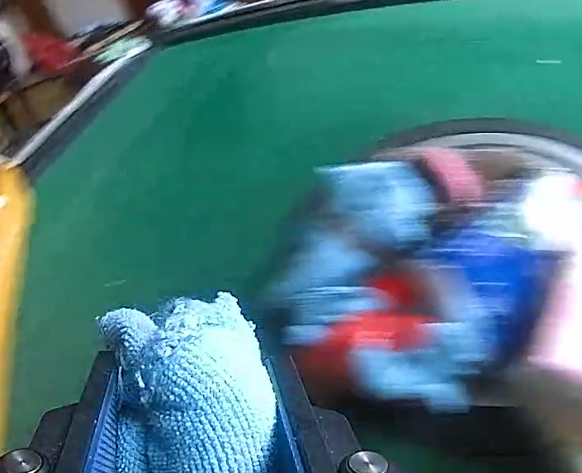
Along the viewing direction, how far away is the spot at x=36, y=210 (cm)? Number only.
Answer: 41.1
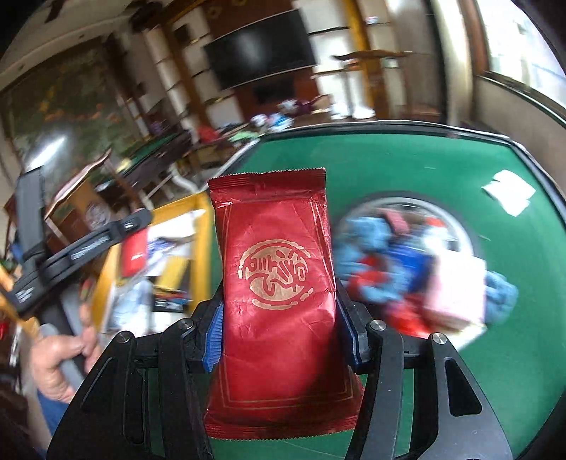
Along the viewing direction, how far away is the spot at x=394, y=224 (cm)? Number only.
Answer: 23.5
